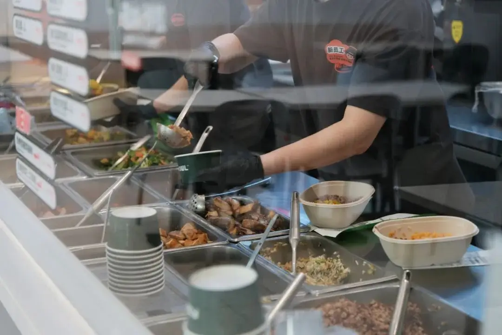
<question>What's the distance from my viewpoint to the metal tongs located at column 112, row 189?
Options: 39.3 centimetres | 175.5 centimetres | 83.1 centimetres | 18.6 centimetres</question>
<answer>175.5 centimetres</answer>
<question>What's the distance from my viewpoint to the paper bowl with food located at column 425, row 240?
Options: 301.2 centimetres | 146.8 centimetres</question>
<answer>146.8 centimetres</answer>
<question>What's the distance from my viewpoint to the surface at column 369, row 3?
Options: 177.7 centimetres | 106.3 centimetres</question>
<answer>177.7 centimetres</answer>
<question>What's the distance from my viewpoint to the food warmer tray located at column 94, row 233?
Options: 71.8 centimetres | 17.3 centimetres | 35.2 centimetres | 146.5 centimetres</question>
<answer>146.5 centimetres</answer>
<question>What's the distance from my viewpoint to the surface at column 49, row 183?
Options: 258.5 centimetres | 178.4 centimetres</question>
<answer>178.4 centimetres</answer>
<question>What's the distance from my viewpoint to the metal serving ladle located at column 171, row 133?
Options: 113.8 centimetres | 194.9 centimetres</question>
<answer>194.9 centimetres</answer>
